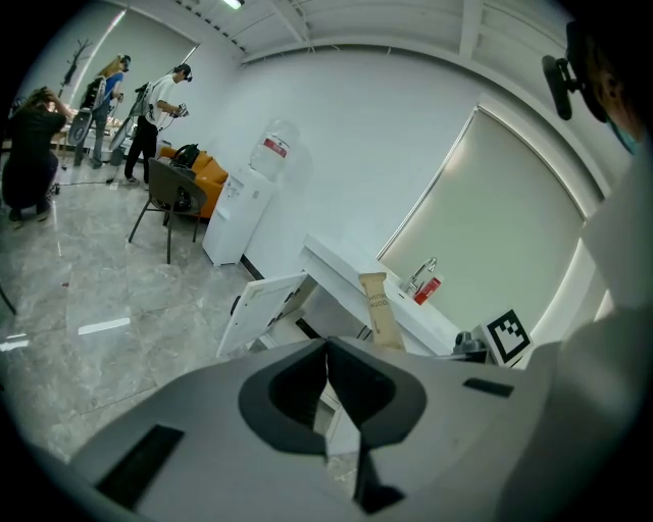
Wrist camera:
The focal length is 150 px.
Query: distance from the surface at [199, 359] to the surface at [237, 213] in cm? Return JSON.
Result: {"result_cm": 101.6}
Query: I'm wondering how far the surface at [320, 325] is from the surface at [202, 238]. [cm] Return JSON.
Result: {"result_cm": 149.7}
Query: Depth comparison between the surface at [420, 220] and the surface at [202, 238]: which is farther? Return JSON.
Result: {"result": "surface at [202, 238]"}
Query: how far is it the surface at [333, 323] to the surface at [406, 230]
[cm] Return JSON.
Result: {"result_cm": 87.5}
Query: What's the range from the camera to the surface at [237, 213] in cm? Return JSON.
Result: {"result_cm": 107.9}
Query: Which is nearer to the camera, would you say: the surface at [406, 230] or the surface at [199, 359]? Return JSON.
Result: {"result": "surface at [199, 359]"}
